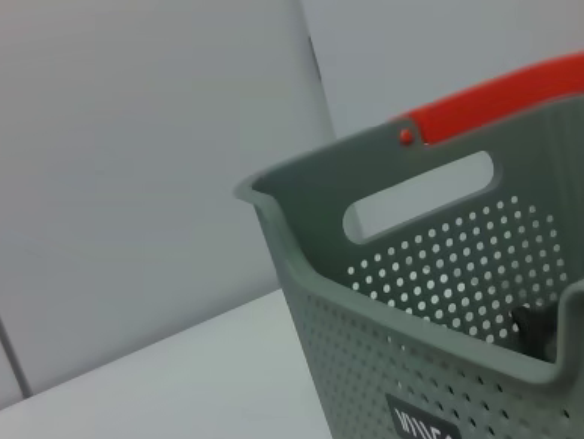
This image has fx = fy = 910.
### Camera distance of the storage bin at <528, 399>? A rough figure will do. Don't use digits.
two hundred ninety-nine millimetres

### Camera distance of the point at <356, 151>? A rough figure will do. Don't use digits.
five hundred forty-four millimetres

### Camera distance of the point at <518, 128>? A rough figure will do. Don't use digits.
five hundred seventy-six millimetres

